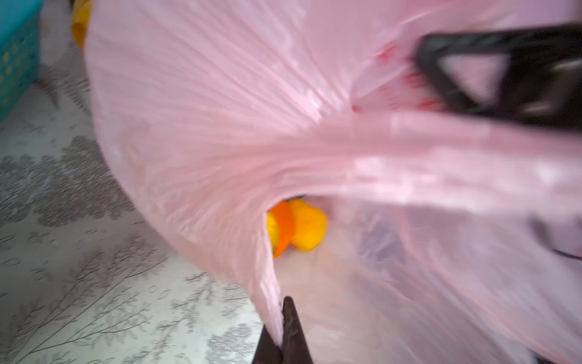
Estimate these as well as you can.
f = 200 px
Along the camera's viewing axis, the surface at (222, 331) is 0.216 m out.
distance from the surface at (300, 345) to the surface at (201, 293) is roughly 0.188 m
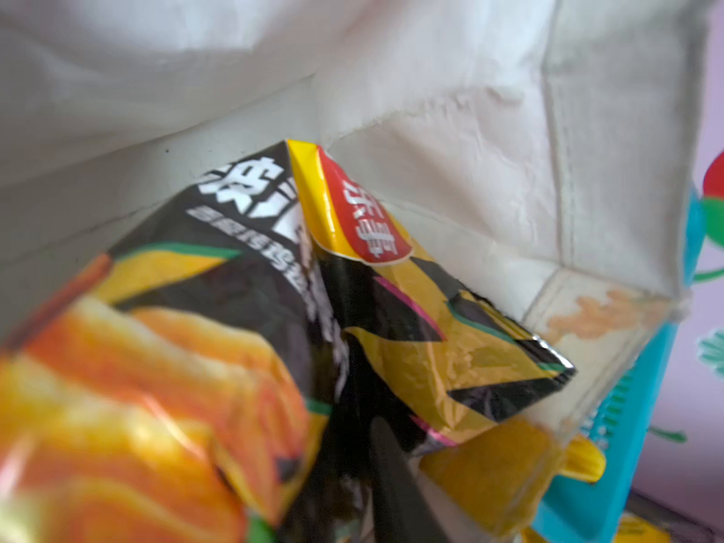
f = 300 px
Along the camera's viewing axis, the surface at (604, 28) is 0.075 m out.
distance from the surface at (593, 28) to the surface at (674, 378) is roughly 0.510 m
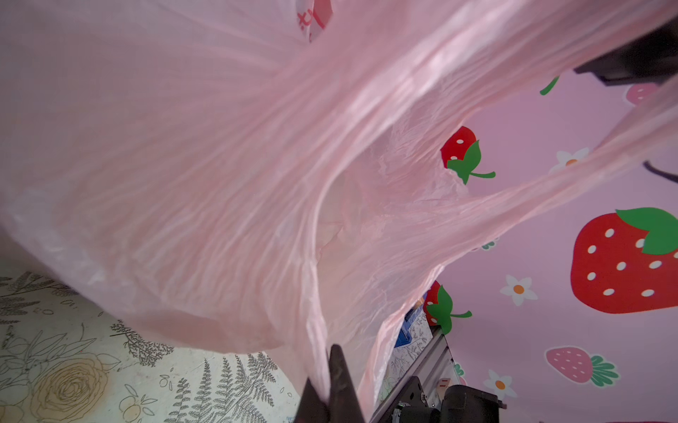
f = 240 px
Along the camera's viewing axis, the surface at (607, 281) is 0.436 m out.
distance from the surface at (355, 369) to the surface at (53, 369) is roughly 0.217 m
